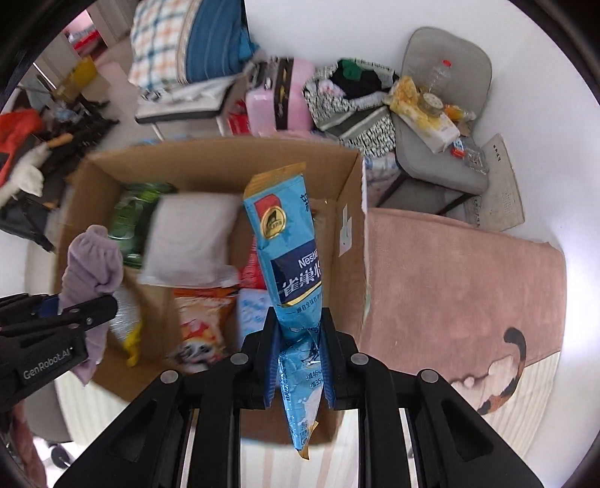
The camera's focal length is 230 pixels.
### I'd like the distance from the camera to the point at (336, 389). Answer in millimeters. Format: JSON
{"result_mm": 64}

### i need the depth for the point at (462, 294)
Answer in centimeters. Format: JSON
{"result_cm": 28.1}

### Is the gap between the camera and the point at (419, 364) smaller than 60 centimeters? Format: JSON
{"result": true}

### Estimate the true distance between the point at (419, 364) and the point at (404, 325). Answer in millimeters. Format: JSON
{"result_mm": 66}

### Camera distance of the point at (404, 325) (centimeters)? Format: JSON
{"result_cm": 27.3}

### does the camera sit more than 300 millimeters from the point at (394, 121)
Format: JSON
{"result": true}

